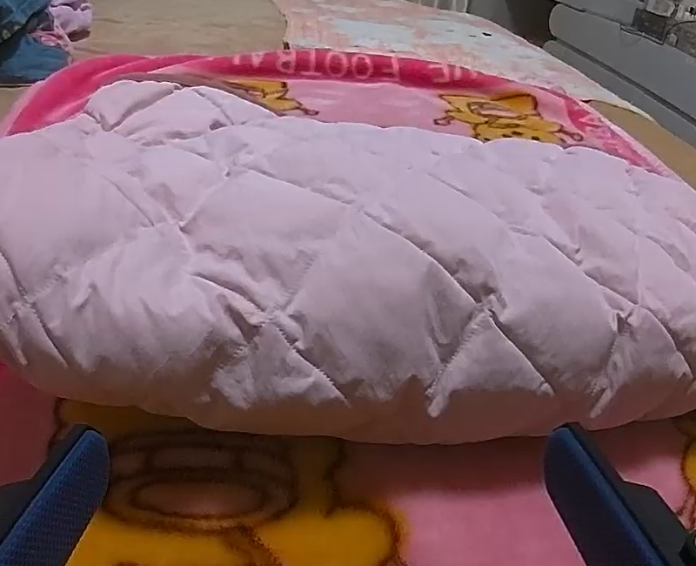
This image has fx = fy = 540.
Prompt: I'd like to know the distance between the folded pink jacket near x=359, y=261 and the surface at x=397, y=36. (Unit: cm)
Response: 111.6

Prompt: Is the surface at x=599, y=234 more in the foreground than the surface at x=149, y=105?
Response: Yes

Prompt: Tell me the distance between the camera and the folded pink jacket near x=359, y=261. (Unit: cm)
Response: 24.2

